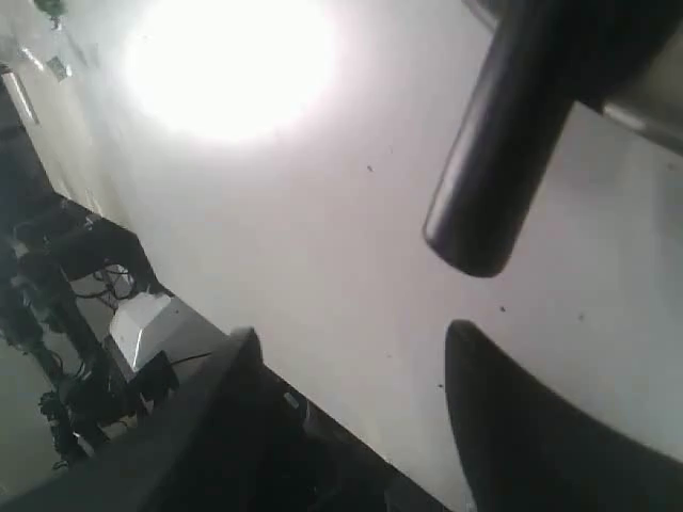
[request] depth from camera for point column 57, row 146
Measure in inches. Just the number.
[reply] 48.5
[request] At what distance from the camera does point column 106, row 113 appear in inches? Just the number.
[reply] 23.2
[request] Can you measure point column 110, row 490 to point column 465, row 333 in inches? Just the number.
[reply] 2.8
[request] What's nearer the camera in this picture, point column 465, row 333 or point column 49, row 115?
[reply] point column 465, row 333
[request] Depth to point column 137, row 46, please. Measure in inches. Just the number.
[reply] 15.5
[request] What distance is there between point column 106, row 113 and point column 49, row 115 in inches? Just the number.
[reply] 24.3
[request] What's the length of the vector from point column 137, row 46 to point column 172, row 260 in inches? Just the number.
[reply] 12.0
